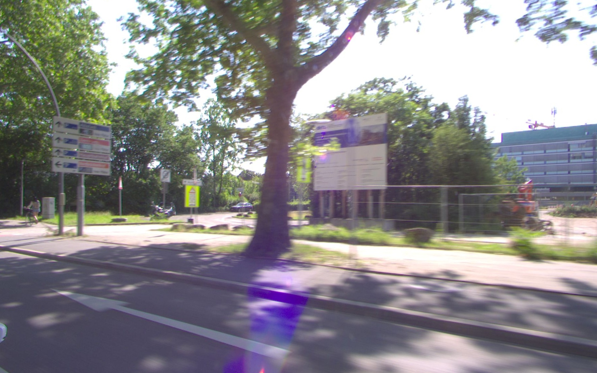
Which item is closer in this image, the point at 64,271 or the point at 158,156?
the point at 64,271

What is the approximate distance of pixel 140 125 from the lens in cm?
3975

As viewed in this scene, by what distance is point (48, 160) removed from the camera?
28.7 meters

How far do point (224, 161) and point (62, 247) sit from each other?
47.3 m

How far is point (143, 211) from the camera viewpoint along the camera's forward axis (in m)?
34.7

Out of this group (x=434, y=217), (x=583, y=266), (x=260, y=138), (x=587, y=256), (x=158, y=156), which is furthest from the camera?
(x=158, y=156)

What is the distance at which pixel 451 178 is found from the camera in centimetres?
1987

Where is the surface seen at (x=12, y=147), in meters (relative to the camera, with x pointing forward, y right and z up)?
(26.95, -22.56, 2.98)

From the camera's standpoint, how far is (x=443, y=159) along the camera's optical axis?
22183 mm

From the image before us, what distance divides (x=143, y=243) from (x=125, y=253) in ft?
6.73

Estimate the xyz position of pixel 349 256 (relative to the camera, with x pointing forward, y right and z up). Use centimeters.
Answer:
(817, 126, -165)

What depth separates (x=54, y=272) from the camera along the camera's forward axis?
753cm

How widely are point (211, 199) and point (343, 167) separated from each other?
1407 inches

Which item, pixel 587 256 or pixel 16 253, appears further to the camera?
pixel 16 253

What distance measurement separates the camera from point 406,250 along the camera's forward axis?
9.50m

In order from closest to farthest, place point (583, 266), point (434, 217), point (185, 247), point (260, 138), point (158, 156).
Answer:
point (583, 266) → point (185, 247) → point (260, 138) → point (434, 217) → point (158, 156)

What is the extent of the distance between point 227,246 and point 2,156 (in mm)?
28791

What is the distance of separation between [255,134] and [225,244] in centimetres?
351

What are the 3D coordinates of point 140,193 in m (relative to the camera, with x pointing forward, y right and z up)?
(34.14, -15.91, -0.65)

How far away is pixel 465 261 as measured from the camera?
780cm

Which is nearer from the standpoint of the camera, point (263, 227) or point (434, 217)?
point (263, 227)

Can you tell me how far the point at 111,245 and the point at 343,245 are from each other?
7.53 meters

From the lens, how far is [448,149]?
1991 centimetres
